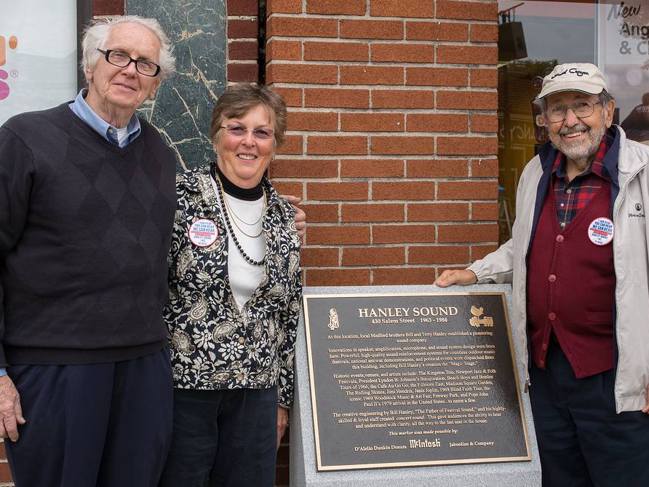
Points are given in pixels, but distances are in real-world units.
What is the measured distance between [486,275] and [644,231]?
32.2 inches

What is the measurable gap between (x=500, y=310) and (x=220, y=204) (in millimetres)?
1460

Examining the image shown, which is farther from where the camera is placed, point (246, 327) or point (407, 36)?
point (407, 36)

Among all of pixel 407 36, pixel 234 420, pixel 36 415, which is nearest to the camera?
pixel 36 415

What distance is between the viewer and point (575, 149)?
313 centimetres

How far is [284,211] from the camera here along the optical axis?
321cm

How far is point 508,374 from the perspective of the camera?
11.4 feet

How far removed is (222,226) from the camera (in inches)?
118

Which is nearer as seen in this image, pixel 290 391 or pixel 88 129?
pixel 88 129

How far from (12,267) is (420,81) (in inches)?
89.5

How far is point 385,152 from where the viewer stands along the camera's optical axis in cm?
388

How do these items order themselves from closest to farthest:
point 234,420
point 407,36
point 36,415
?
point 36,415
point 234,420
point 407,36

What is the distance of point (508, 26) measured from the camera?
445 cm

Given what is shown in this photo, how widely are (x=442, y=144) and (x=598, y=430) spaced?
1.64 meters

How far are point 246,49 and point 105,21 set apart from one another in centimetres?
129

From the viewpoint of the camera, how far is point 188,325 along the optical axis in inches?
114

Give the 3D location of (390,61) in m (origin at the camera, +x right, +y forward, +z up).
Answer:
(0.34, 3.86, 0.94)

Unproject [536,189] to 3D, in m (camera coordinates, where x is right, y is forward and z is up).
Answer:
(0.94, 3.30, 0.24)

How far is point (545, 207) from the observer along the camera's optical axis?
3.24 meters

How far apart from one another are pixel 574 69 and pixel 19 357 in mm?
2456

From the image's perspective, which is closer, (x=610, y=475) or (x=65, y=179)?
(x=65, y=179)

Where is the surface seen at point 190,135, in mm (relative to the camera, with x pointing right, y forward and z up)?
(-711, 3990, 574)

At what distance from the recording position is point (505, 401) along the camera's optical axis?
3422 mm
